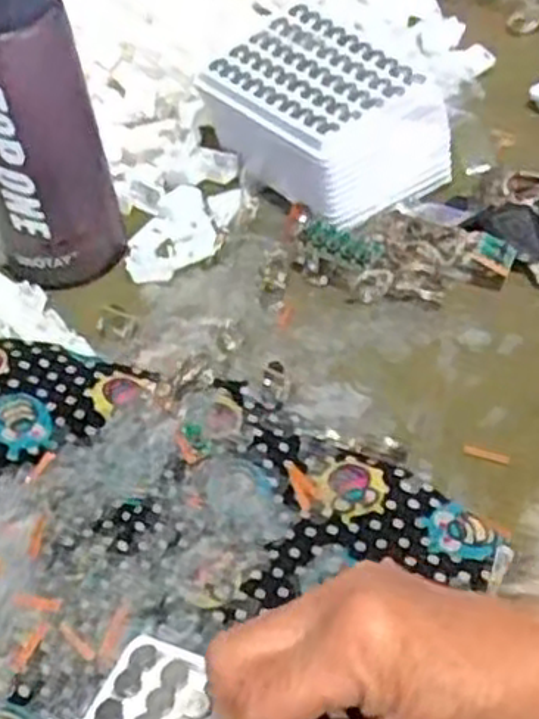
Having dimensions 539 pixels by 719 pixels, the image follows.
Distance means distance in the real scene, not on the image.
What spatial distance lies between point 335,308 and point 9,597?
23.1cm

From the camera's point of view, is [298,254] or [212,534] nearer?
[212,534]

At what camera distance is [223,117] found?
1.966 ft

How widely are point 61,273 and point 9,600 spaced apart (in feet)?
0.702

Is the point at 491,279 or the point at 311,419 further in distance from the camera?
the point at 491,279

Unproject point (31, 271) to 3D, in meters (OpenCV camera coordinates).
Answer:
(-0.136, -0.049, 0.565)

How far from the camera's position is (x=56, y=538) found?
437 mm

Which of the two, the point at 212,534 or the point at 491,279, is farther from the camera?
the point at 491,279

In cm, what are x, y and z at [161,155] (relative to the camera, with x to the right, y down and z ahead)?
(-7.0, -13.0, 64.1)

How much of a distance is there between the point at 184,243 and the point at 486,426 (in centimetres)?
21.2

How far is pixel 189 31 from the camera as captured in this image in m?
0.673

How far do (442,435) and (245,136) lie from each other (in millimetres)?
238

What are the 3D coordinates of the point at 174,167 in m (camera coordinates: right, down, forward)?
(-0.060, -0.121, 0.632)

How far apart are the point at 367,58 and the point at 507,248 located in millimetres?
144

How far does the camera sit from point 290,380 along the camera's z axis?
0.487m

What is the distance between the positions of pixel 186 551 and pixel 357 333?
0.160 meters

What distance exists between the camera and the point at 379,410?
479 millimetres

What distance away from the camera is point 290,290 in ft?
1.784

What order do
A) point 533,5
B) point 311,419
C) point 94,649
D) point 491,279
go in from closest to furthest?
point 94,649 < point 311,419 < point 491,279 < point 533,5

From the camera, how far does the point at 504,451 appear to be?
0.451m

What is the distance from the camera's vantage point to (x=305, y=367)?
1.652 feet

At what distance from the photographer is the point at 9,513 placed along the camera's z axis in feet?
1.470

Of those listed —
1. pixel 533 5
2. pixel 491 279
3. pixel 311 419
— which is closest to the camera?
pixel 311 419
